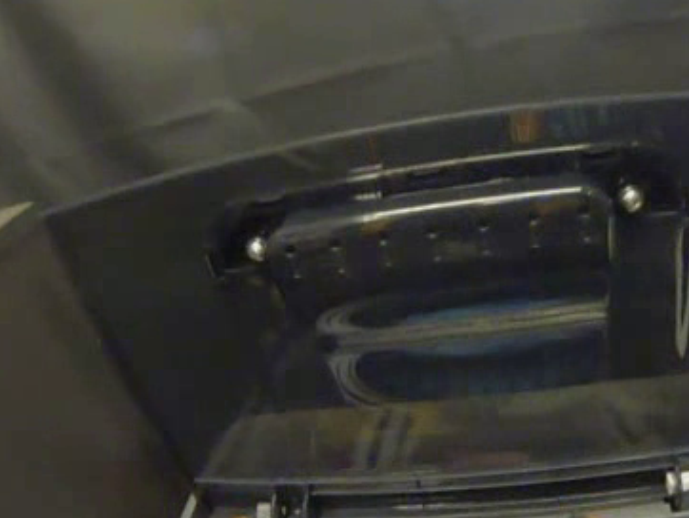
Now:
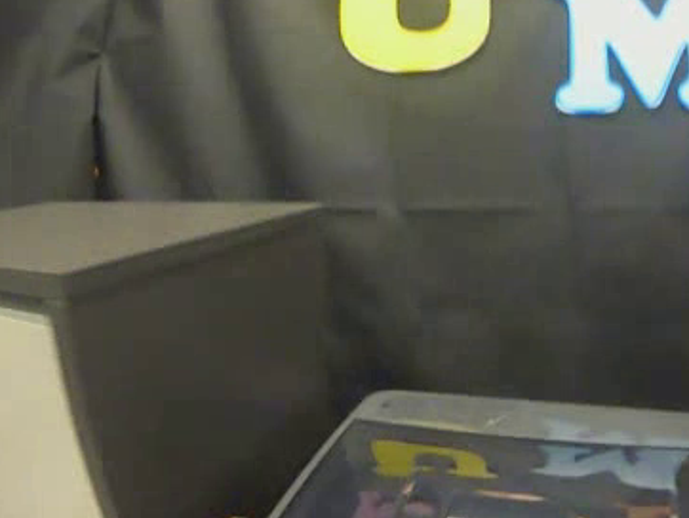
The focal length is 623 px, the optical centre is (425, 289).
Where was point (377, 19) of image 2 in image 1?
out of view
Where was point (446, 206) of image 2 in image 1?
[298, 87]
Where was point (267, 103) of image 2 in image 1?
[49, 24]
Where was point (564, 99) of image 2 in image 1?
out of view
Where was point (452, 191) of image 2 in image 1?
[299, 67]
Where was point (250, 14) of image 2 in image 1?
out of view
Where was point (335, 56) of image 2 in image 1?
out of view
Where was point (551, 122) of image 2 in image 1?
out of view
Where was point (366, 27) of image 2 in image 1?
out of view
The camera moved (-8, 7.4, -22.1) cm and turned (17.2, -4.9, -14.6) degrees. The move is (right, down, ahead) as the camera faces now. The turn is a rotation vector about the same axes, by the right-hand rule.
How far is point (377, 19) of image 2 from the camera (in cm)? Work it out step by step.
In image 1: out of view, so can't triangulate
Depth ≈ 100.1 cm
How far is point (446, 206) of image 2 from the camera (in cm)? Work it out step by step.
In image 1: (298, 87)
Lens distortion: too large to triangulate
Depth ≈ 101.9 cm
